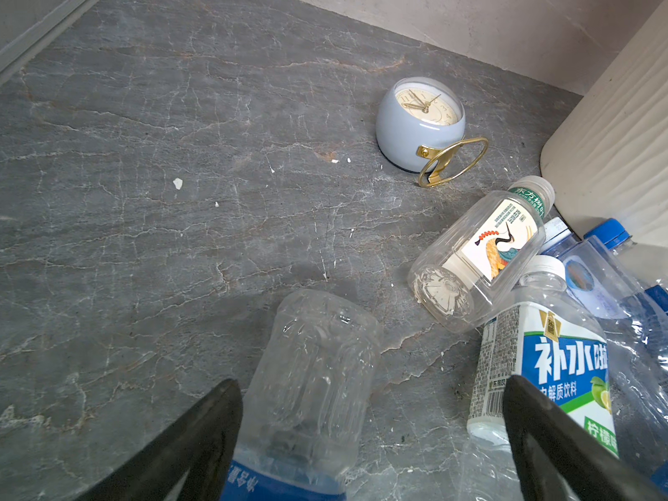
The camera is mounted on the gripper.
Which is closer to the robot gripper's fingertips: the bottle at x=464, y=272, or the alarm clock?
The bottle.
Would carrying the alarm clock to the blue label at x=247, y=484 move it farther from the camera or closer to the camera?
Closer.
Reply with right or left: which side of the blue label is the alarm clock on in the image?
Right.
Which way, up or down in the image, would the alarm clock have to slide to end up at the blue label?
Down.
